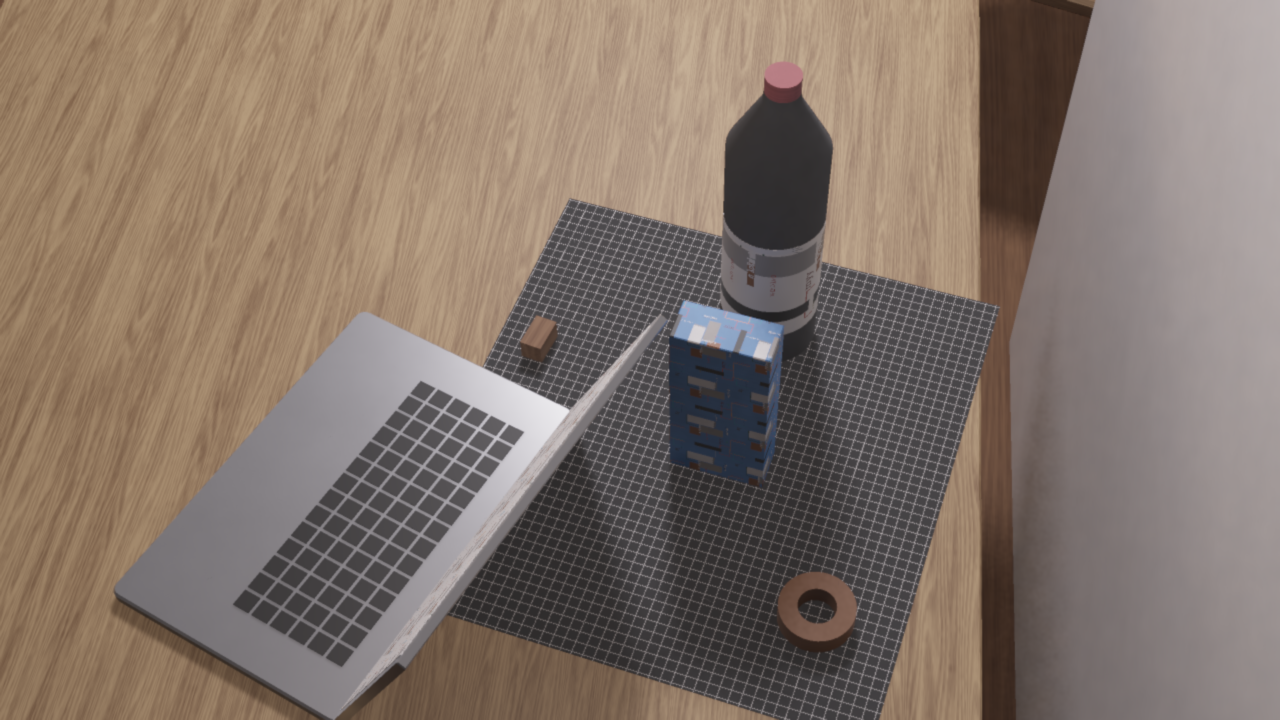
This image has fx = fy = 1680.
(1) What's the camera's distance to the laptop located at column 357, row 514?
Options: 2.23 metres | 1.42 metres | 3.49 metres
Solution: 1.42 metres
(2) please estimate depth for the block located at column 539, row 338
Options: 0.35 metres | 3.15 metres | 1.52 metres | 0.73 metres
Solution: 1.52 metres
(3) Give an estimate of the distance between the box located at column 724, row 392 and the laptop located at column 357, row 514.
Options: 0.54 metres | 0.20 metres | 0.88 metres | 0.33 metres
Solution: 0.33 metres
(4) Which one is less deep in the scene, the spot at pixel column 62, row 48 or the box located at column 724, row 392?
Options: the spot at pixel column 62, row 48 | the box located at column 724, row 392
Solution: the box located at column 724, row 392
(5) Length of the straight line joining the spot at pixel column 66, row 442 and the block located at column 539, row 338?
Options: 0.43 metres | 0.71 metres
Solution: 0.43 metres
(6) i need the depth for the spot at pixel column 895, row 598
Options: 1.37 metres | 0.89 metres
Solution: 1.37 metres
